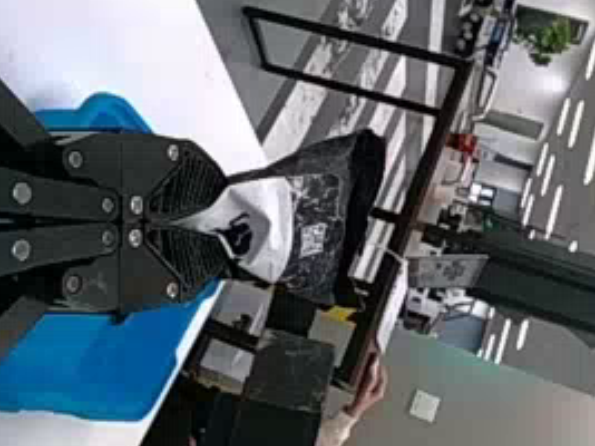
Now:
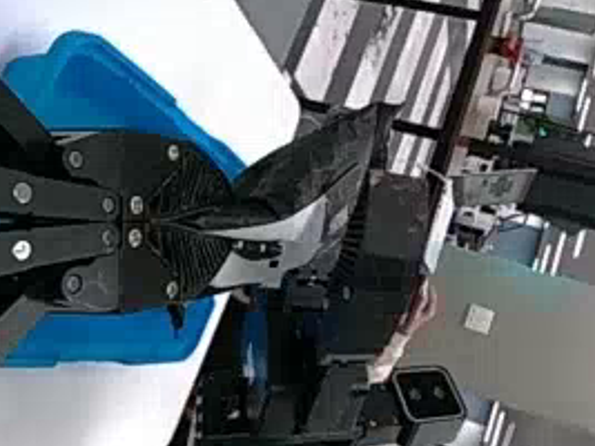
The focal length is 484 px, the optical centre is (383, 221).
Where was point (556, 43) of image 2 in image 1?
[505, 143]
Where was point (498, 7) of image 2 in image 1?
[456, 107]
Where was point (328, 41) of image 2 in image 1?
[294, 122]
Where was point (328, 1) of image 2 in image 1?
[298, 86]
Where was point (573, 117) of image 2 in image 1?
[518, 212]
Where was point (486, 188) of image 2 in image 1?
[440, 271]
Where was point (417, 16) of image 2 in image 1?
[379, 108]
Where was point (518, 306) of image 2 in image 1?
[464, 393]
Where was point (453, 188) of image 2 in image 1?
[408, 269]
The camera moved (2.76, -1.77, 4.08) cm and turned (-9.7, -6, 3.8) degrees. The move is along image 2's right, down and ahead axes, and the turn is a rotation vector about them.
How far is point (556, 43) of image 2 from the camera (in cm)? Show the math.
In image 1: (505, 143)
Lens distortion: small
Corrected for the turn = (505, 143) rotated by (9.7, 6, -3.8) degrees = (559, 41)
Parallax in x = 559 − 556 = 3 px, too small to triangulate
Depth ≈ 948.1 cm
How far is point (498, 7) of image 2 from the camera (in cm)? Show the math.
In image 1: (456, 107)
Lens distortion: small
Corrected for the turn = (456, 107) rotated by (9.7, 6, -3.8) degrees = (504, 6)
Parallax in x = 504 − 498 = 6 px, too small to triangulate
Depth ≈ 148.8 cm
